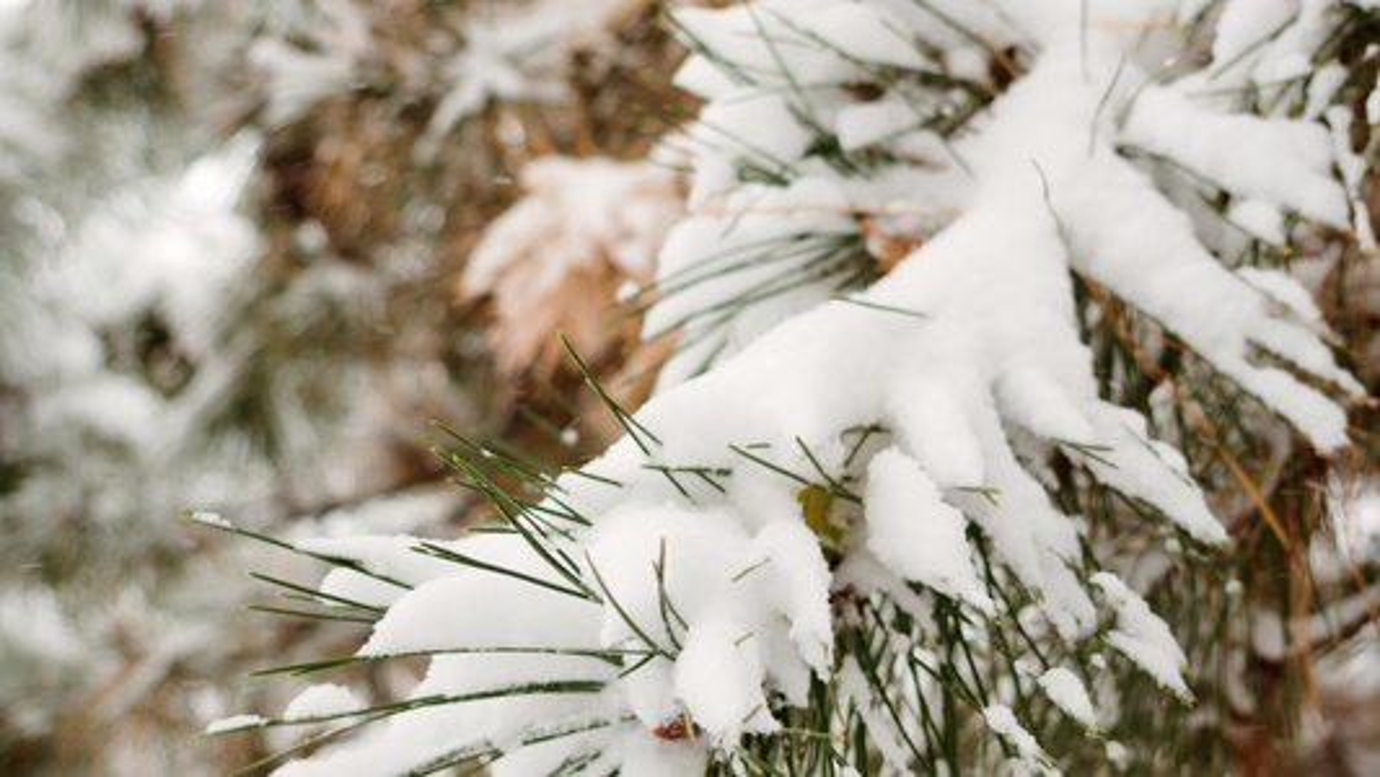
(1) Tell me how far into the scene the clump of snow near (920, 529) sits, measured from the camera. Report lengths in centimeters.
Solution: 32.8cm
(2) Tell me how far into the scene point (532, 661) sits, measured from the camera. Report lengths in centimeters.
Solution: 31.9cm
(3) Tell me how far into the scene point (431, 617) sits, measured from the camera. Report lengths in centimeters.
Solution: 30.6cm
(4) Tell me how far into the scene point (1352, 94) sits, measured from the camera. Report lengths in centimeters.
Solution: 40.9cm
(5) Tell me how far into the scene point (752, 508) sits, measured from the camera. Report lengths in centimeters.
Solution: 35.6cm
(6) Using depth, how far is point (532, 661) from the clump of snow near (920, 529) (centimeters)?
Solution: 12.5cm
